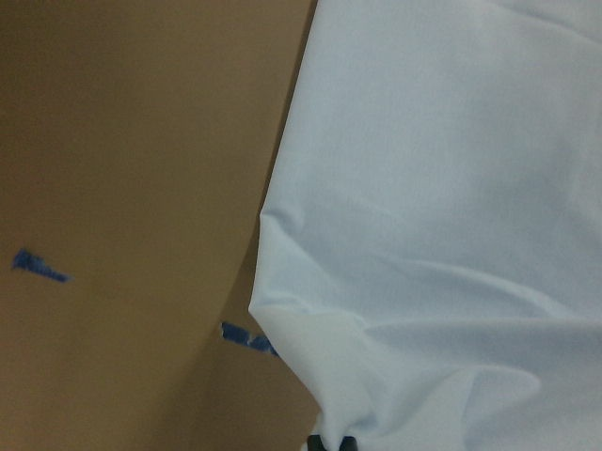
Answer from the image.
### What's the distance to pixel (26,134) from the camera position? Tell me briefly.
Approximately 8.5 in.

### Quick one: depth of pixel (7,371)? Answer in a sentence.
Its depth is about 8.4 in.

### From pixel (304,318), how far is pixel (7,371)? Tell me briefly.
Roughly 5.8 in.

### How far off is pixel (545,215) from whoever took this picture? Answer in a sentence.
It's about 10.8 in away.

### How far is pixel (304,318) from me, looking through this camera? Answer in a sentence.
That's 8.7 in.

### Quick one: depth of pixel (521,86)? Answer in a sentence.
The camera is 10.6 in from pixel (521,86).

